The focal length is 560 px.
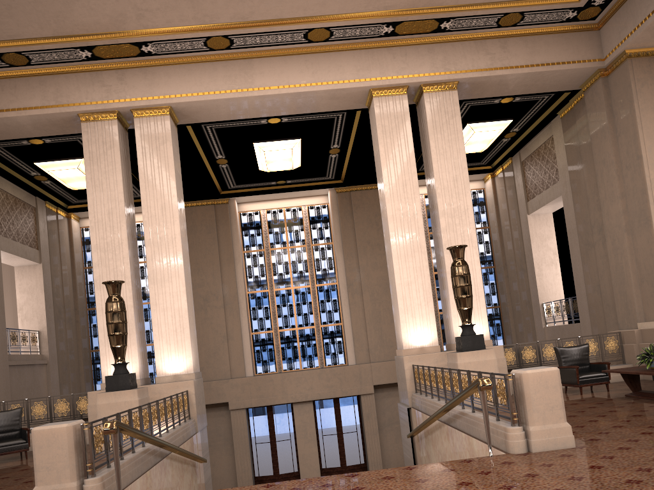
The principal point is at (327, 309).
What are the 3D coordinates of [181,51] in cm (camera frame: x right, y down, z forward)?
(-279, -495, 1080)

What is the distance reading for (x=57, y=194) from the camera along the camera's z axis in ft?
52.7

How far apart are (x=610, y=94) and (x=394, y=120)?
4518 millimetres

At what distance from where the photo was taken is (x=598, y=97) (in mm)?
11757

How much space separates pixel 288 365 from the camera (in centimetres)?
1814

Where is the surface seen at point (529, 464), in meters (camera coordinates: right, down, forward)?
(1.84, 1.41, 5.12)

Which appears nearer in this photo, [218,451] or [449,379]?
[449,379]

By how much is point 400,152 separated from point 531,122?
5289 mm

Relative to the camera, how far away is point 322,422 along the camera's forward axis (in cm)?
1760

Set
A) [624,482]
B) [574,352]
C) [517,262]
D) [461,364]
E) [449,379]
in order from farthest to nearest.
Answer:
[517,262] → [574,352] → [461,364] → [449,379] → [624,482]

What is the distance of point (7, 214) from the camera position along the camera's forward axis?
14.0 m

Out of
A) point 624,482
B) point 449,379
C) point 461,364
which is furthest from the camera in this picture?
point 461,364

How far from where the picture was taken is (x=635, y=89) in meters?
10.9

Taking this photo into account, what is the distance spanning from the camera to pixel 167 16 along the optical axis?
9786mm

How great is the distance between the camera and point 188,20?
9.97 meters

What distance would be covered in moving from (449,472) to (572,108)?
1104 cm

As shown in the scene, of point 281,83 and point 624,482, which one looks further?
point 281,83

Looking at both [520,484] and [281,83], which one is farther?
[281,83]

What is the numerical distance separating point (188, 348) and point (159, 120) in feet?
14.8

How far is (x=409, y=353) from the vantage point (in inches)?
431

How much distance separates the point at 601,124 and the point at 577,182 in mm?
1719

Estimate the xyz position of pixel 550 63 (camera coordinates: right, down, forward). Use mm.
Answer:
(4512, -4979, 11375)

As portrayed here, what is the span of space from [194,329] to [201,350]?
6266 millimetres
